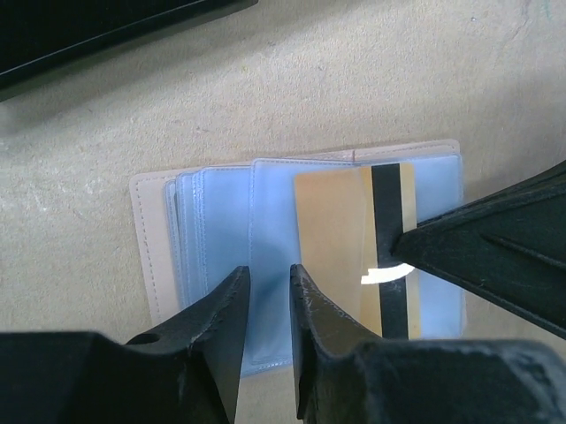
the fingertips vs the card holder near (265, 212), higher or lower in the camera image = lower
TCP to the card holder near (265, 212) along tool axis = 2 centimeters
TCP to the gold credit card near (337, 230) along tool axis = 2 centimeters
